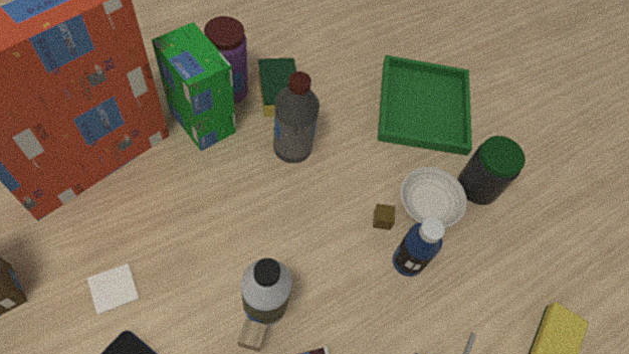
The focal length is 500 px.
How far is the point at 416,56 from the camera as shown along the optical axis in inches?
36.95

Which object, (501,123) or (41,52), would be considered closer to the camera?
(41,52)

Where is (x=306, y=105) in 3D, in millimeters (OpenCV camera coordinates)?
(-10, -98, 690)

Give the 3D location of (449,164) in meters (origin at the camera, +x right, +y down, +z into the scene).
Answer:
(0.227, -0.021, 0.828)

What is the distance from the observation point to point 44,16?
1.720 ft

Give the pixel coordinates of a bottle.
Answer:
[265, 291]

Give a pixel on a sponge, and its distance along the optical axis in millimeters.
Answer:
(559, 339), 675 millimeters

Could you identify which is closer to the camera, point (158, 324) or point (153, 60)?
point (158, 324)

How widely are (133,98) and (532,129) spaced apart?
0.664m

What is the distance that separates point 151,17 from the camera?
3.007 feet

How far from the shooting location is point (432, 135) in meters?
0.850

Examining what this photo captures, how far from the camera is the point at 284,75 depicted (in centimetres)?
83.3

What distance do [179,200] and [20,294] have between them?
0.224 meters

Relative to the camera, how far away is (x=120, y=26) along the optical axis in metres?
0.580

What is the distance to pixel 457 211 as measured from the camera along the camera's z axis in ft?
2.530

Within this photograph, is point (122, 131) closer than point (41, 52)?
No

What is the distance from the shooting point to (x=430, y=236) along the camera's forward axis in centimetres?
62.5

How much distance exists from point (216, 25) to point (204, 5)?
9.52 inches

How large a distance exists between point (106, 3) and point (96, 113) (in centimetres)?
15.6
